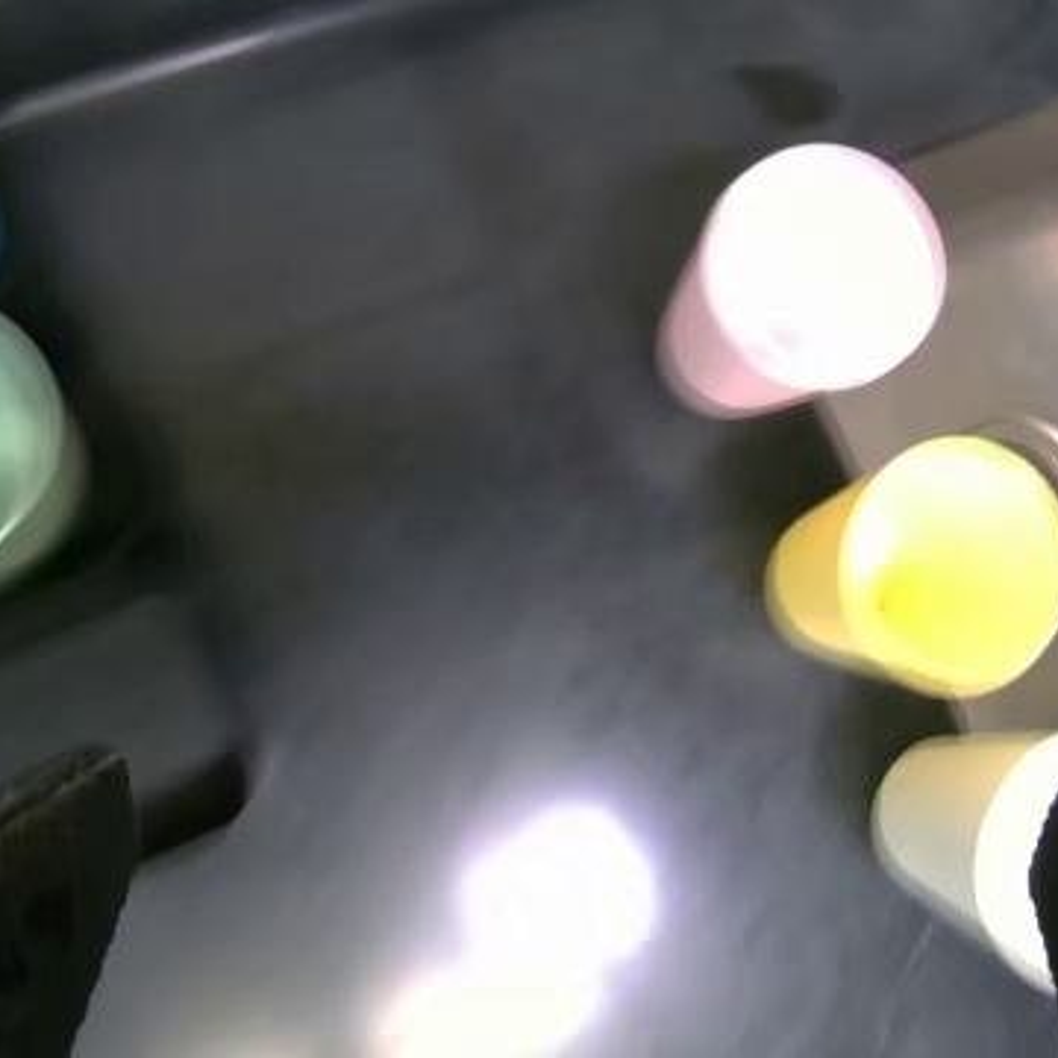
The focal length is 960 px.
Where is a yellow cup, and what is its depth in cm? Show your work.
Location: (924, 568)
Endpoints: (867, 478), (997, 688)
Size in the image = sqrt((997 - 867)^2 + (688 - 478)^2) = 247 px
Real size ≈ 7.6 cm
Depth = focal length * real size / size in the image = 960 * 7.6 / 247 = 29.5 cm
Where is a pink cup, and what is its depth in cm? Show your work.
Location: (812, 283)
Endpoints: (669, 310), (938, 235)
Size in the image = sqrt((938 - 669)^2 + (310 - 235)^2) = 279 px
Real size ≈ 8.9 cm
Depth = focal length * real size / size in the image = 960 * 8.9 / 279 = 30.6 cm
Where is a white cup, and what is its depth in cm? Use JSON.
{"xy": [971, 789], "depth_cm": 30.5}
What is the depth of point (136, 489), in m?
0.329
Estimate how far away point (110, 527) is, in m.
0.326
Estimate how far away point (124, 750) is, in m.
0.317
